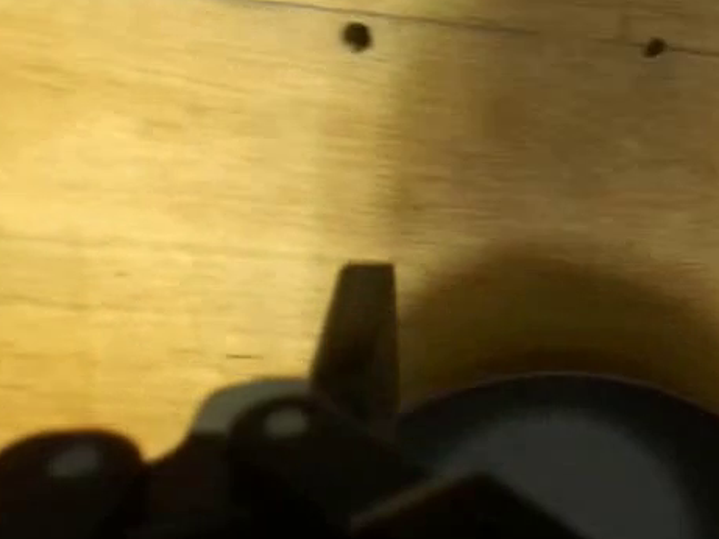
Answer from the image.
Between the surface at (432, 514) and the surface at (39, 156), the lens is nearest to the surface at (432, 514).
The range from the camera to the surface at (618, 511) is 14.6 in.
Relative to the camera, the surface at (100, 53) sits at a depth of 14.6 in.
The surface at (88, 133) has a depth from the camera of 14.9 in.
